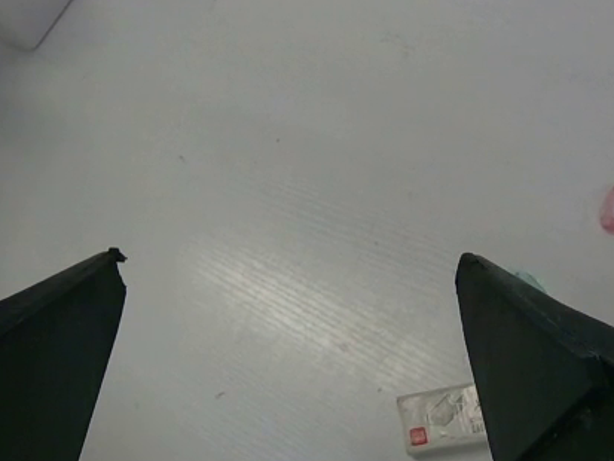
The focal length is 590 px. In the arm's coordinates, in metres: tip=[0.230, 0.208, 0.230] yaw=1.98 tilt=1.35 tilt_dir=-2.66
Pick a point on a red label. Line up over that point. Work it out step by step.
Red label: pixel (418, 436)
Where the gripper would land: (415, 388)
Gap right in the image ≈ 0.003 m
Gap up in the image ≈ -0.026 m
Image right, in the arm's axes = (cos(yaw), sin(yaw)) = (cos(1.98), sin(1.98)) = (-0.398, 0.917)
Image up, in the arm's axes = (-sin(yaw), cos(yaw)) = (-0.917, -0.398)
Move = gap right · image right + gap up · image up = 0.003 · (-0.398, 0.917) + (-0.026) · (-0.917, -0.398) = (0.023, 0.013) m
Goal = tip + move = (0.230, 0.208) + (0.023, 0.013) = (0.253, 0.221) m
Length of the move = √(0.023² + 0.013²) = 0.026 m
Lined up before the move (within 0.02 m)? 0.026 ≥ 0.02, so no
